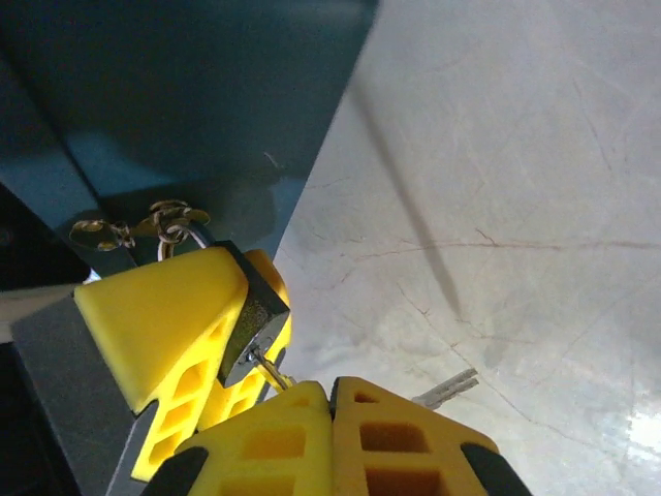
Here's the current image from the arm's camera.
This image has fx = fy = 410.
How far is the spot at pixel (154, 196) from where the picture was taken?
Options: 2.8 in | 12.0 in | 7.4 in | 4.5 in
4.5 in
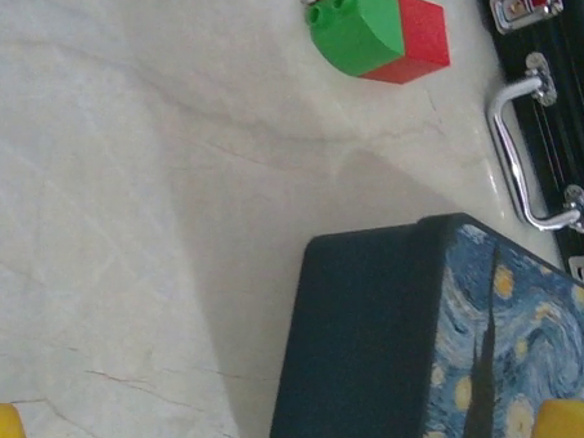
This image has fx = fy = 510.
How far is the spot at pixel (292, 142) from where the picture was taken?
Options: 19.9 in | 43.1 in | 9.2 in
9.2 in
